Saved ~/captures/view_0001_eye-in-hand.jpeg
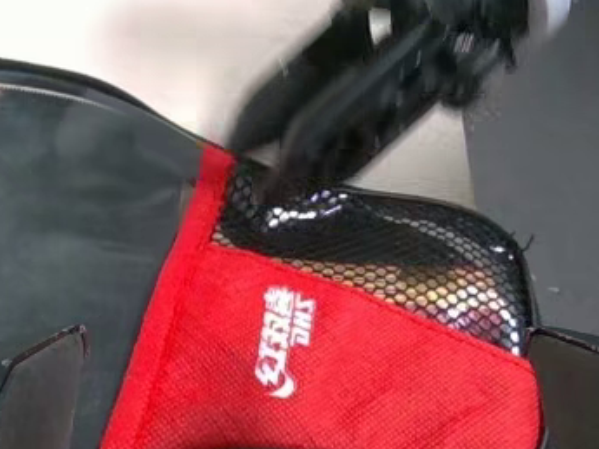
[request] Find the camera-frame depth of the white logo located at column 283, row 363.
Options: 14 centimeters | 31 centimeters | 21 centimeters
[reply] 21 centimeters
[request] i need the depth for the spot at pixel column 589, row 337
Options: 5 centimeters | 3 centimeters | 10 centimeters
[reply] 10 centimeters
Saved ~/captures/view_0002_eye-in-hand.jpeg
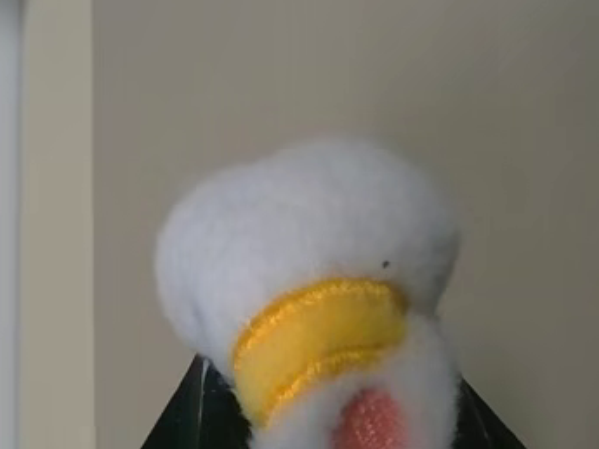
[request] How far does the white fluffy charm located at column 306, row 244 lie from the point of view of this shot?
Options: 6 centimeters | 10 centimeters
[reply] 6 centimeters
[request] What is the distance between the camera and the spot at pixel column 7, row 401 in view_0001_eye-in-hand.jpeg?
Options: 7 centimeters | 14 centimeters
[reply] 7 centimeters
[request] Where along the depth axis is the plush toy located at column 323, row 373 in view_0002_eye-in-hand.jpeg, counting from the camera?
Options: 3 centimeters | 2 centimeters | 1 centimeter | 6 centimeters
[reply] 6 centimeters
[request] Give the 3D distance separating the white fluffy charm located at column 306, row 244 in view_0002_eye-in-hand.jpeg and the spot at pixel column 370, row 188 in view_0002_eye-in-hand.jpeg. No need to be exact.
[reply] 1 centimeter
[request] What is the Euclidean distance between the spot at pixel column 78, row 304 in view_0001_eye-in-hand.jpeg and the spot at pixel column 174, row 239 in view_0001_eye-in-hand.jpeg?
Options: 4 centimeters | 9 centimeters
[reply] 4 centimeters
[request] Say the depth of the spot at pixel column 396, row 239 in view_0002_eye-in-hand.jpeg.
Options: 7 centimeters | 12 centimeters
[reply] 7 centimeters
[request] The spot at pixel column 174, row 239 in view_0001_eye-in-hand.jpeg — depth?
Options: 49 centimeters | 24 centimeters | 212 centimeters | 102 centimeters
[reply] 24 centimeters
